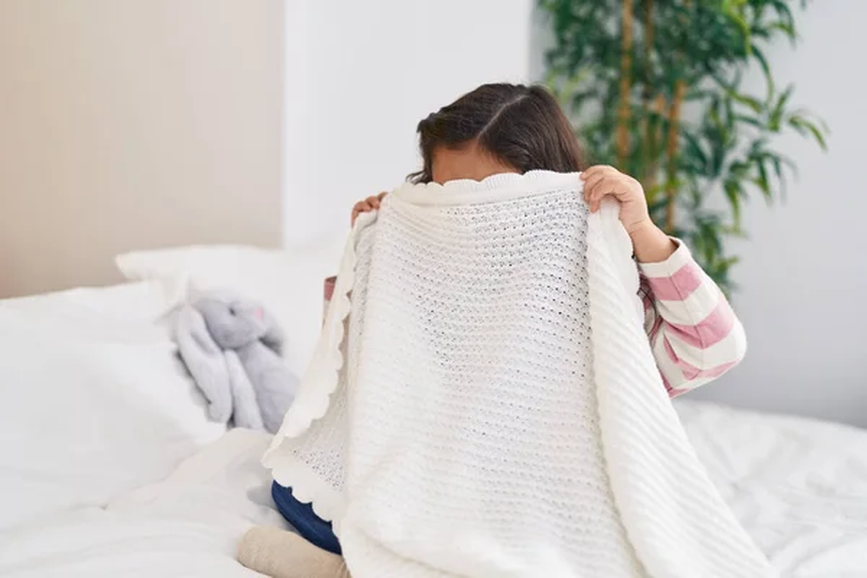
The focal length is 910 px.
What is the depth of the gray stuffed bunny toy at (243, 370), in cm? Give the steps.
Endpoints: (205, 293), (275, 433)
Real span: about 26.2 cm
Span in pixels = sqrt((275 - 205)^2 + (433 - 293)^2) = 157 px
Depth = focal length * real span / span in pixels = 910 * 26.2 / 157 = 151.9 cm
